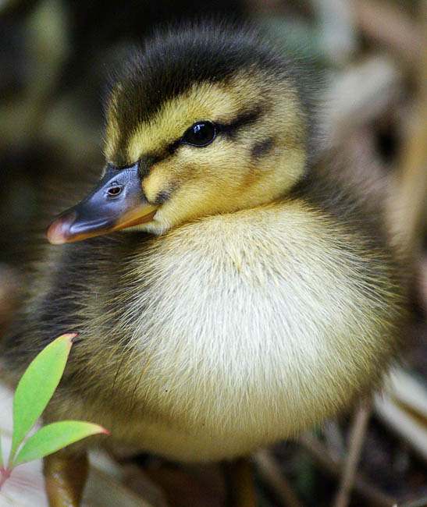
Pick the farther one: the spot at <88, 398> or the green leaf at <38, 386>.
A. the green leaf at <38, 386> B. the spot at <88, 398>
-> B
What's the camera's distance to the spot at <277, 86>?
A. 23.1 centimeters B. 13.1 centimeters
-> A
What's the distance from my viewpoint to the spot at <40, 339>?
A. 23.8 centimeters B. 41.4 centimeters C. 72.2 centimeters
-> A
What distance is the spot at <290, 256> from the camera at?
A. 4.8 centimeters B. 22.3 centimeters C. 2.2 centimeters D. 10.3 centimeters
-> B
How much is the distance from the green leaf at <38, 386> to the spot at <290, 256>?
A. 5.1 centimeters B. 7.9 centimeters
-> A
what's the real distance the spot at <88, 398> to the spot at <40, 339>
-> 1.5 centimeters
